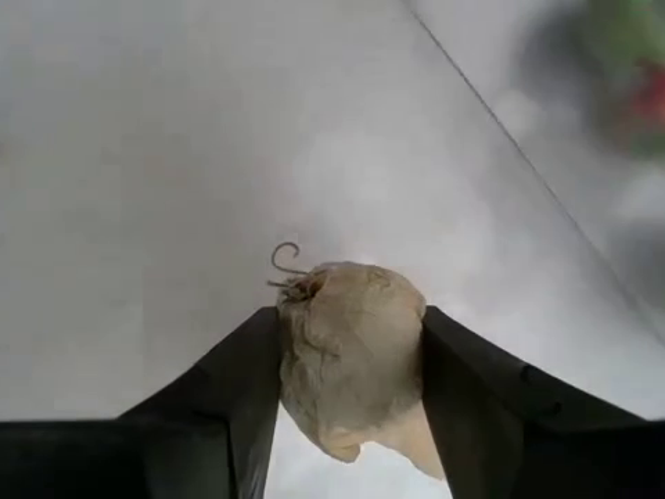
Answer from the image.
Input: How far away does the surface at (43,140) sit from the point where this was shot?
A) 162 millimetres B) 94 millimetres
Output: A) 162 millimetres
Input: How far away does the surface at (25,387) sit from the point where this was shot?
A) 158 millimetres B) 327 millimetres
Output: A) 158 millimetres
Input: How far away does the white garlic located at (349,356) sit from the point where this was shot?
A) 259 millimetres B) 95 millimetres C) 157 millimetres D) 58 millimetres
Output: B) 95 millimetres
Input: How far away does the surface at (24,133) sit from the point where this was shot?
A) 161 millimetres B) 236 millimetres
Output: A) 161 millimetres
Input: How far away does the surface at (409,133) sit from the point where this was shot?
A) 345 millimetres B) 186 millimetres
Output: B) 186 millimetres
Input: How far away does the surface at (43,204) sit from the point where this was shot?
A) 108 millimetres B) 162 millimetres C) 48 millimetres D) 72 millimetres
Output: B) 162 millimetres
